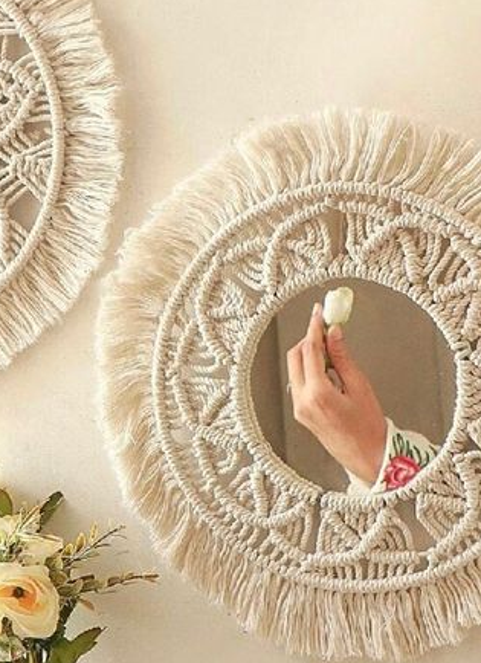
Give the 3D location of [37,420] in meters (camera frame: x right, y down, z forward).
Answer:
(-0.20, 0.09, 1.53)

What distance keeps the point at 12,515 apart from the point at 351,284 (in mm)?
383

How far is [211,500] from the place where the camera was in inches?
57.0

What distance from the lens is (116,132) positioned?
151 cm

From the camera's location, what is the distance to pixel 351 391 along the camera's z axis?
143 cm

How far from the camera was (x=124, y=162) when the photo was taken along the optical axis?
1512mm

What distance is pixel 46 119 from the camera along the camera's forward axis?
152 centimetres

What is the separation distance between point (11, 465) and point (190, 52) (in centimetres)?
43

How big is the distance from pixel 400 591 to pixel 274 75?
1.61 feet

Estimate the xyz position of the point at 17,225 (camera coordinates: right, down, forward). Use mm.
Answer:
(-213, -101, 1519)

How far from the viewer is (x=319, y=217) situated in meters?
1.45

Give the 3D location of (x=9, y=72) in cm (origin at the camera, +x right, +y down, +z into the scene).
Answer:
(-22, -25, 153)

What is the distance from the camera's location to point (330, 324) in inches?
56.4

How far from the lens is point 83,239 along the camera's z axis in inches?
59.5

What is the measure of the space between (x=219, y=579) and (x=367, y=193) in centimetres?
37

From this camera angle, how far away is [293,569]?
56.0 inches

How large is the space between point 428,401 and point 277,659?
0.28 meters

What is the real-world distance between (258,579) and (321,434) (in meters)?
0.14
